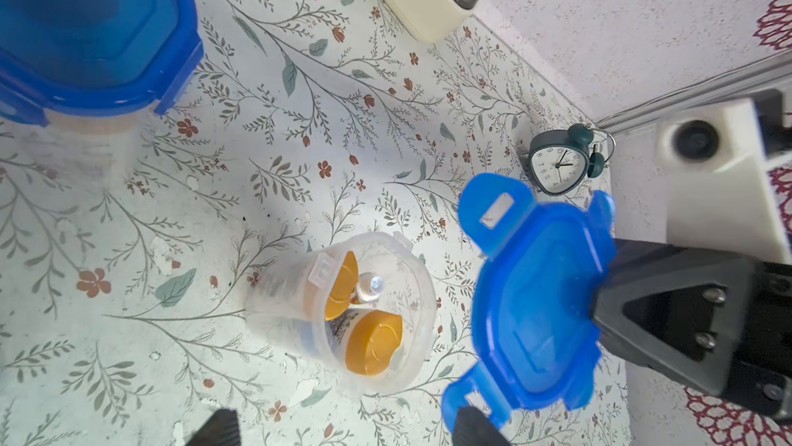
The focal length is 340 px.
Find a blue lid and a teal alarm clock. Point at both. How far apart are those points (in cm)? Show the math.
Blue lid: pixel (550, 250), depth: about 15.0 cm
Teal alarm clock: pixel (564, 161), depth: about 54.0 cm
Gap across the image: about 26.9 cm
Depth gap = 54.0 - 15.0 = 39.0 cm
Straight-line distance = sqrt(gap across the image^2 + depth gap^2) = sqrt(26.9^2 + 39.0^2) = 47.4 cm
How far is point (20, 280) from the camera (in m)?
0.205
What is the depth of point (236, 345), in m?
0.267
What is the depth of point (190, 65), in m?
0.144
